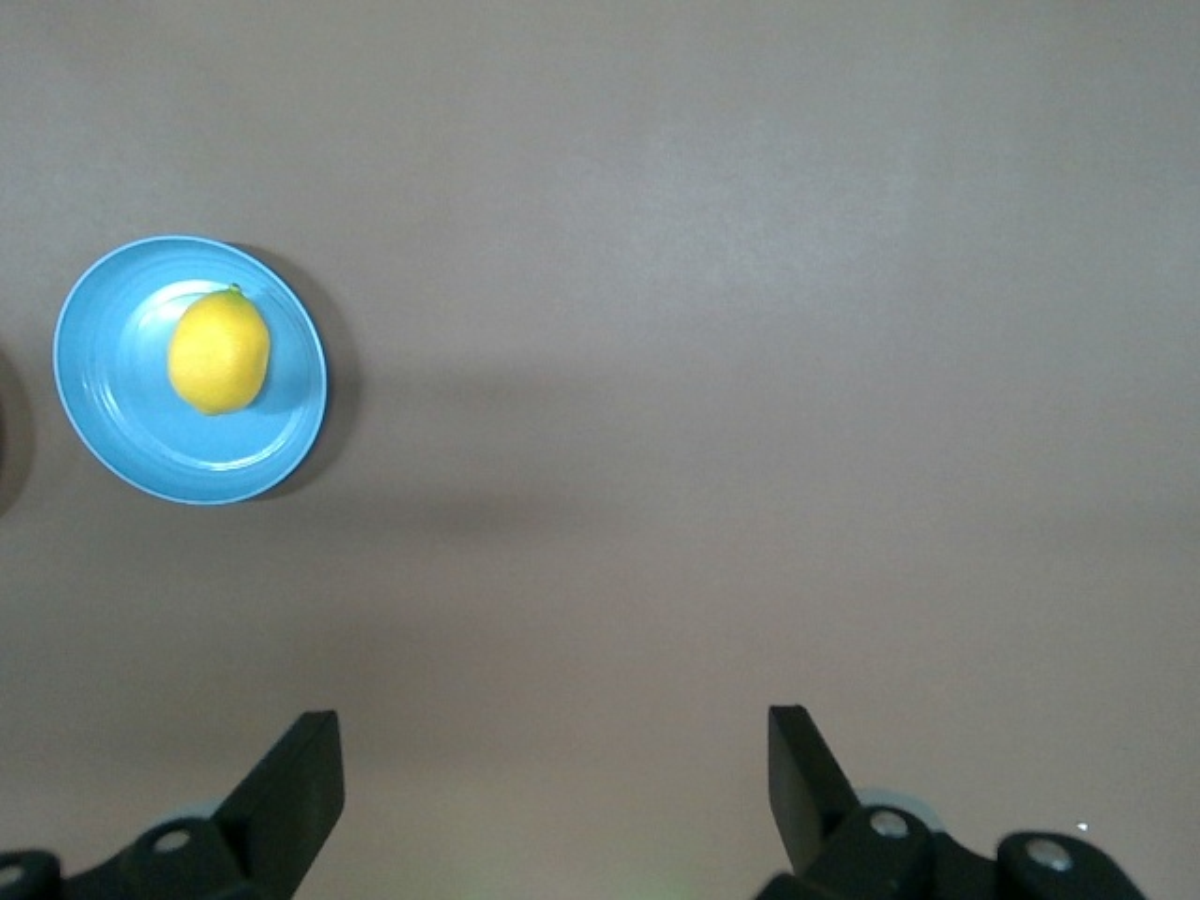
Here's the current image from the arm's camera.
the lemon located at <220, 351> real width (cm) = 7.6
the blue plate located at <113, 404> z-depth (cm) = 54.0
